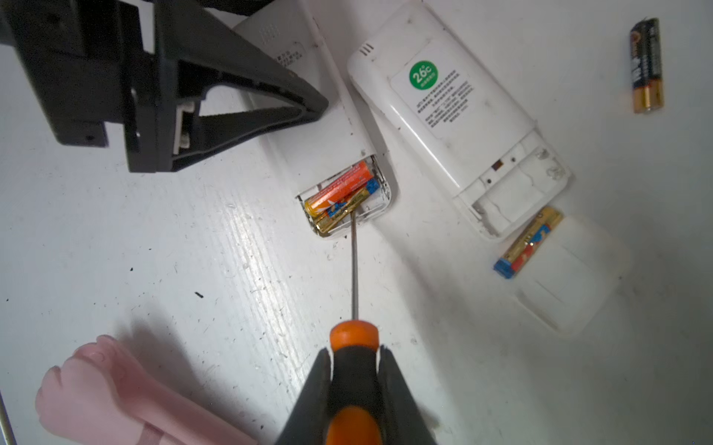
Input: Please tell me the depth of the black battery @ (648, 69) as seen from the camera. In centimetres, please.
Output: About 12.8 centimetres
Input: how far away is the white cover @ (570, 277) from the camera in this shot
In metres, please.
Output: About 0.135 metres
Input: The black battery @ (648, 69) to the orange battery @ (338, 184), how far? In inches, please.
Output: About 6.7 inches
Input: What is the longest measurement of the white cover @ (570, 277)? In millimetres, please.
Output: About 58 millimetres
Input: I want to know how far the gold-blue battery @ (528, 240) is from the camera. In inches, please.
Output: About 5.2 inches
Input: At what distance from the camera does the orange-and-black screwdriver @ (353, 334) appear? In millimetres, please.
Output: About 85 millimetres
